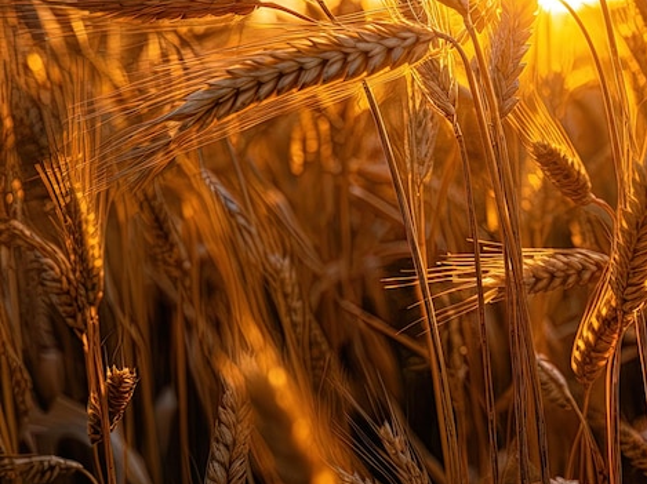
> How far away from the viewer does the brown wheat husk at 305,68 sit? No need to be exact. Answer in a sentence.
The distance from the camera to the brown wheat husk at 305,68 is 15 inches.
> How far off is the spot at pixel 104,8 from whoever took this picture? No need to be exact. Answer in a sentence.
The spot at pixel 104,8 is at a depth of 16 inches.
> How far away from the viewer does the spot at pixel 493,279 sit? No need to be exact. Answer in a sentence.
The distance from the camera to the spot at pixel 493,279 is 19 inches.
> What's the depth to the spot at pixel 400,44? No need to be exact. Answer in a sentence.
The camera is separated from the spot at pixel 400,44 by 15 inches.
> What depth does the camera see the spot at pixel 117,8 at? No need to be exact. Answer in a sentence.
Seen from the camera, the spot at pixel 117,8 lies at a depth of 16 inches.
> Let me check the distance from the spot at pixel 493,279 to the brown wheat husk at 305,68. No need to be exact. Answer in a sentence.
A string stretched from the spot at pixel 493,279 to the brown wheat husk at 305,68 would measure 6 inches.
